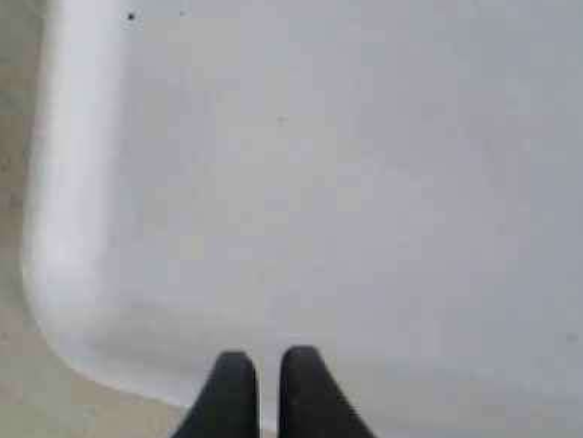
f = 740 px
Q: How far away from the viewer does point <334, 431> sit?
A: 9.1cm
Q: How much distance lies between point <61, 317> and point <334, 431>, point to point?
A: 12.5cm
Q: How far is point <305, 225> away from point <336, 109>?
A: 2.8cm
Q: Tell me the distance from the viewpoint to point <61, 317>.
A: 19.7cm
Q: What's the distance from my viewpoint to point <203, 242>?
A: 18.5cm
